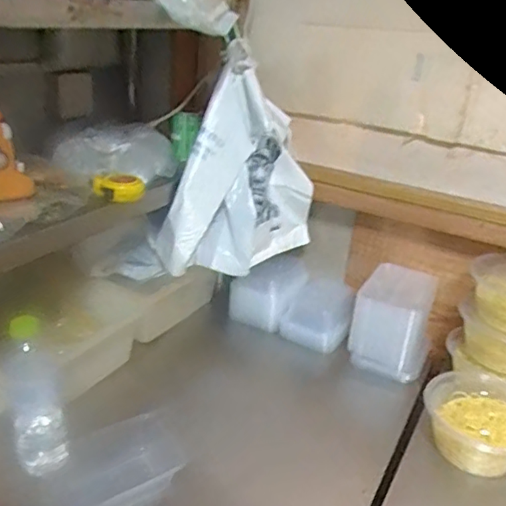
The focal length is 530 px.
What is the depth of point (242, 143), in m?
0.960
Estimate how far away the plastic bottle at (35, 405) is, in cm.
69.2
